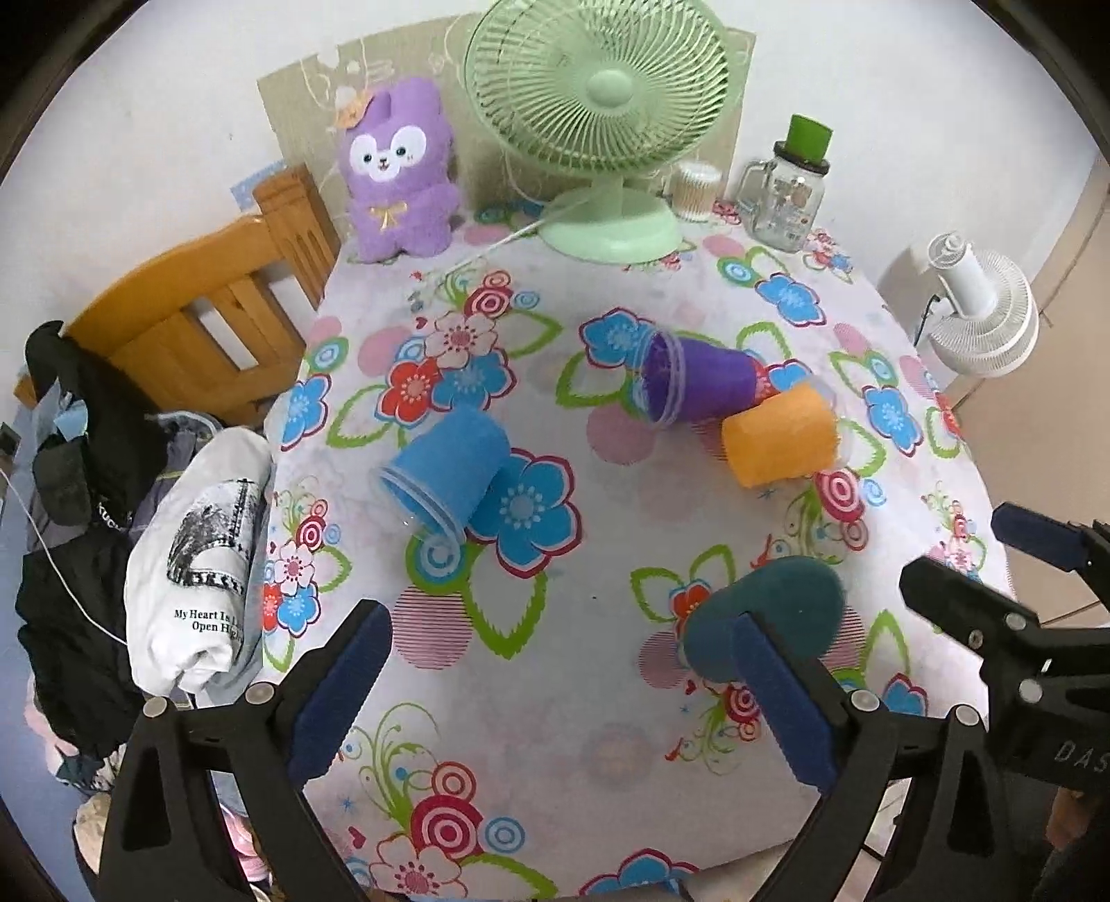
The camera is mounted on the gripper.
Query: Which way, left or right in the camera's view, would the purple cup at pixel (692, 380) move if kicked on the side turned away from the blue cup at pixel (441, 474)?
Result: left
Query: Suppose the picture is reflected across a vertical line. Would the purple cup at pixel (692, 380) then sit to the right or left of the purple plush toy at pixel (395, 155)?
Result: left
